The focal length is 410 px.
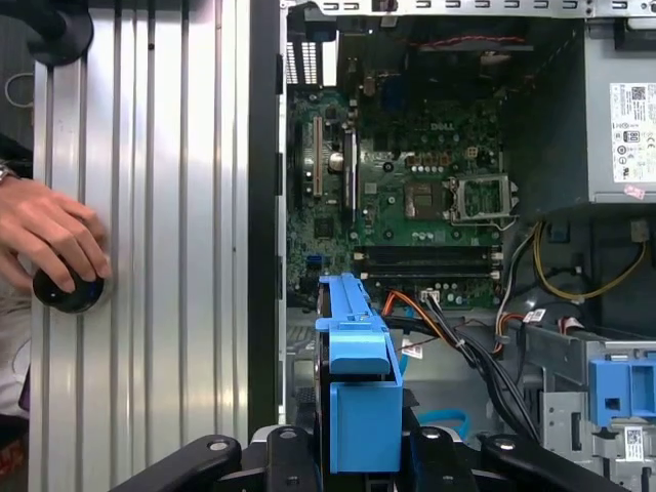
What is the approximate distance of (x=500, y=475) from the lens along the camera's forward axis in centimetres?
10.5

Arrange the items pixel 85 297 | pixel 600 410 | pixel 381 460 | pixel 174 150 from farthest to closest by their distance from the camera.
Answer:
1. pixel 174 150
2. pixel 85 297
3. pixel 600 410
4. pixel 381 460

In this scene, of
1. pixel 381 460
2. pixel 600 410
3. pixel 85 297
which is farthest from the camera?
pixel 85 297

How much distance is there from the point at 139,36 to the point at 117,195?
0.193m

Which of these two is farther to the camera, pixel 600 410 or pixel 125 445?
pixel 125 445

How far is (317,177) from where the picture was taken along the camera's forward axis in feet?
1.435

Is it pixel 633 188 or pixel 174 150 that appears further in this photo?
pixel 174 150

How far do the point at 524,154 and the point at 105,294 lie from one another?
0.479 metres

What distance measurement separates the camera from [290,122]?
45.4cm

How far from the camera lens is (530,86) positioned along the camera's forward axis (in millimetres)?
393

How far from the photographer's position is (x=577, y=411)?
29.9cm

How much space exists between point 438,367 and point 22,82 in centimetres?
159.4

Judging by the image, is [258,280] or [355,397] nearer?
[355,397]

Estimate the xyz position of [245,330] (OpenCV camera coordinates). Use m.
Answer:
(-0.092, 0.091, 0.465)

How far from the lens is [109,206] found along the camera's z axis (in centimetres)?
47.1

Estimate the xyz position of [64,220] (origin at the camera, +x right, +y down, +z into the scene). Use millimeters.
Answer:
(-272, -31, 419)

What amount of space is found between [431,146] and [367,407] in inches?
15.31

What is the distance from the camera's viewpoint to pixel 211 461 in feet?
0.326

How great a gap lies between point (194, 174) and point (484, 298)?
35.8cm

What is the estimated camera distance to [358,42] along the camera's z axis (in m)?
0.350

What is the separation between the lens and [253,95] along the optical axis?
0.296 m

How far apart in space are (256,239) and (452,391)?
1.006 ft

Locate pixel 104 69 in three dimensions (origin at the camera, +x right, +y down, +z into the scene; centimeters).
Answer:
(-26.4, -21.6, 47.9)
